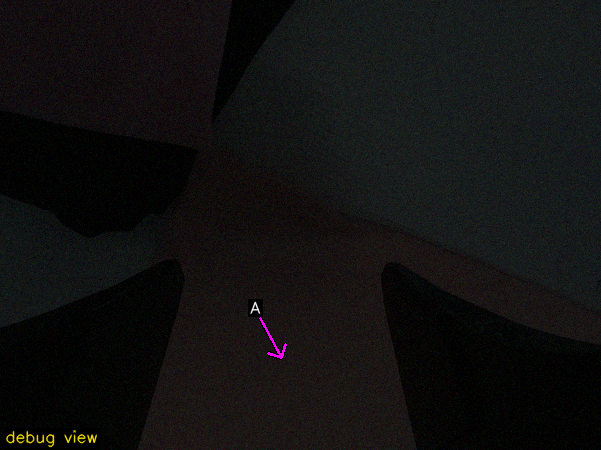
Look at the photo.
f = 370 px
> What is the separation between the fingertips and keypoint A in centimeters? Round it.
8
